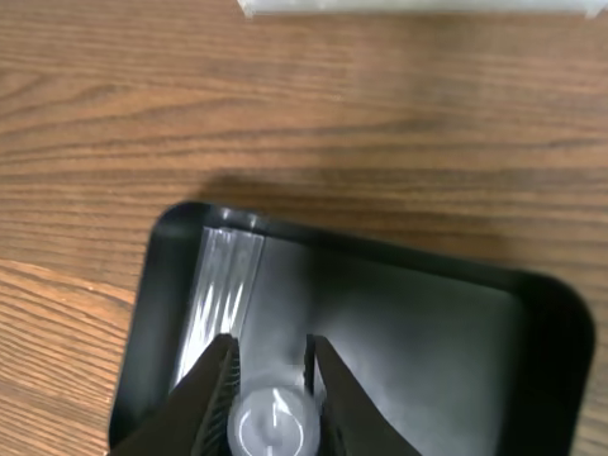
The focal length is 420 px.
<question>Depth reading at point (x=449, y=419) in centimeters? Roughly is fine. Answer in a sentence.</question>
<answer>Its depth is about 20 cm.</answer>
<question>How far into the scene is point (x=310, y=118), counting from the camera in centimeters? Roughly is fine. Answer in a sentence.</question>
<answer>The camera is 23 cm from point (x=310, y=118).</answer>
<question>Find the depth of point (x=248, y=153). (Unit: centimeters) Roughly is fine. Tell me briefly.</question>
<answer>23 cm from the camera.</answer>
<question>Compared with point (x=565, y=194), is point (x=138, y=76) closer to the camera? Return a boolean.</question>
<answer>False</answer>
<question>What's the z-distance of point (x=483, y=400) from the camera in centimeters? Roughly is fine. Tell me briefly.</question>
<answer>Somewhere near 20 cm.</answer>
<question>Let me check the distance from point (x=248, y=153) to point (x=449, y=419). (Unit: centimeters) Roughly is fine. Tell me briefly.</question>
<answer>Around 17 cm.</answer>
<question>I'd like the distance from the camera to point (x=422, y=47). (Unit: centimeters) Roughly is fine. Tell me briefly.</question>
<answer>23 cm or so.</answer>
